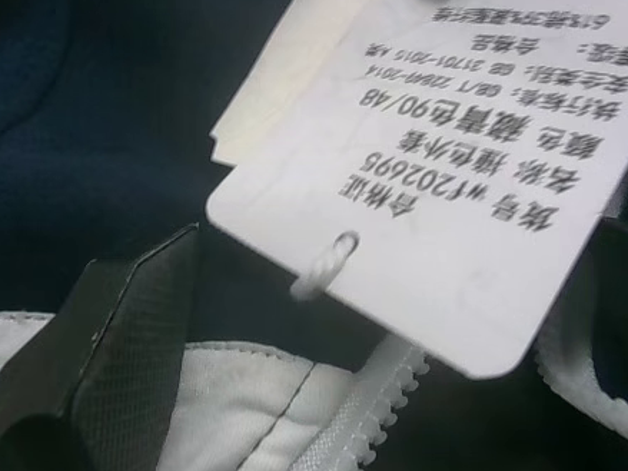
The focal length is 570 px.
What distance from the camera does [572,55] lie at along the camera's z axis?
0.268 ft

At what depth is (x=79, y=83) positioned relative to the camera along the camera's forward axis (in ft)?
0.400

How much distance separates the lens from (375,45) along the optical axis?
0.111 metres

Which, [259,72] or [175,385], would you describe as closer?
[175,385]

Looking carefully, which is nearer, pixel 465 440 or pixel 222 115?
pixel 465 440

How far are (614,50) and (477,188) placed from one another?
0.029 meters

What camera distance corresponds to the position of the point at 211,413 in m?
0.092

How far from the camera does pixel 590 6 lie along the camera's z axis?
0.086 meters

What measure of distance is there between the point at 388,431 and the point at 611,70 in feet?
0.208

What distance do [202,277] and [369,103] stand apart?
0.043 metres

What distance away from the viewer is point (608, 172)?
2.79 inches

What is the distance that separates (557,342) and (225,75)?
3.59 inches

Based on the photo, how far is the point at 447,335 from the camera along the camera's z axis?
0.069 meters

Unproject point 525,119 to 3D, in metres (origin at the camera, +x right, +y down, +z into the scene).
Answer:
(0.031, -0.017, 0.080)

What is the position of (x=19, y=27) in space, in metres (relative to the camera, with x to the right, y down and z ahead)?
(-0.064, -0.045, 0.121)

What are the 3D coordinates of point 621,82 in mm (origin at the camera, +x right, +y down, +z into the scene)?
(42, -21, 75)

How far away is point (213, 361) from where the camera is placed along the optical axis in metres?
0.097

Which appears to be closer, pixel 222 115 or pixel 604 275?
pixel 604 275

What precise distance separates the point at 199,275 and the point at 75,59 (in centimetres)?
6.1

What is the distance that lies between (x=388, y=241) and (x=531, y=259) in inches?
0.77

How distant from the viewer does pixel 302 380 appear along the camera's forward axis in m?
0.095
